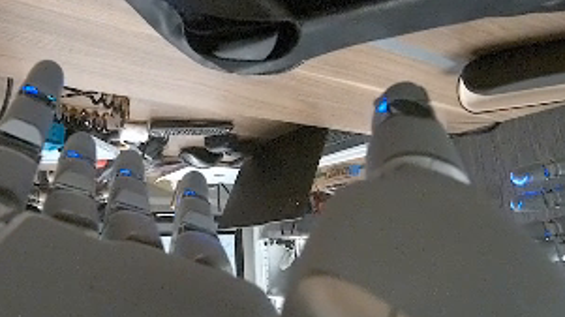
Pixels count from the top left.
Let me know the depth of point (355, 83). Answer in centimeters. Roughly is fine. approximately 59 centimeters
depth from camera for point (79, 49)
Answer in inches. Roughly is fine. approximately 16 inches
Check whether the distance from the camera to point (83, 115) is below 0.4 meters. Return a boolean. false
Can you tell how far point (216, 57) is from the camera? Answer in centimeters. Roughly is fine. approximately 23 centimeters
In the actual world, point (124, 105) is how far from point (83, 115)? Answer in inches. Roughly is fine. approximately 3 inches
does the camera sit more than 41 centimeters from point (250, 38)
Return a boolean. false
